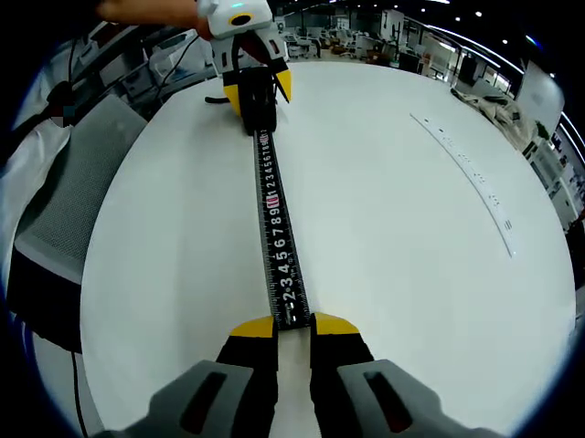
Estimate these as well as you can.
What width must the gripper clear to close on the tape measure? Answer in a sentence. The tape measure measures 0.023 meters across.
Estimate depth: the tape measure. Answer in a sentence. The z-distance from the camera to the tape measure is 0.120 meters.
